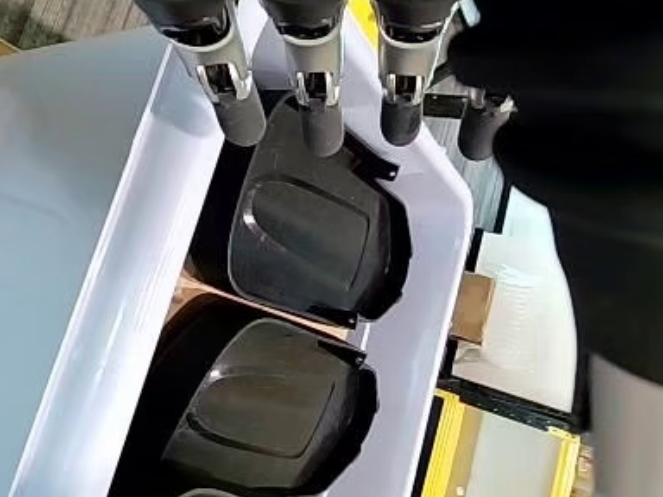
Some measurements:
Looking through the camera, point (316, 346) is about 38.5 centimeters away.
Looking through the camera, point (157, 50) is about 20.7 centimeters away.
Looking through the camera, point (603, 330) is about 6.2 centimeters away.
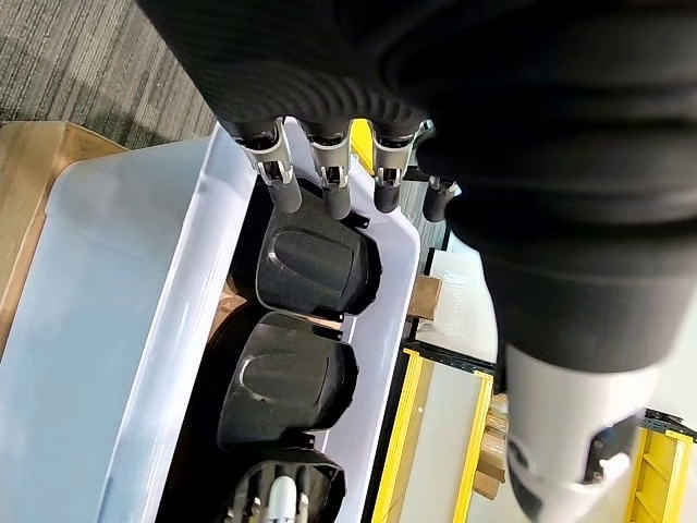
Looking through the camera, point (266, 275) is about 30.4 centimeters away.
Looking through the camera, point (219, 227) is about 17.8 centimeters away.
Looking through the camera, point (19, 236) is about 30.8 centimeters away.
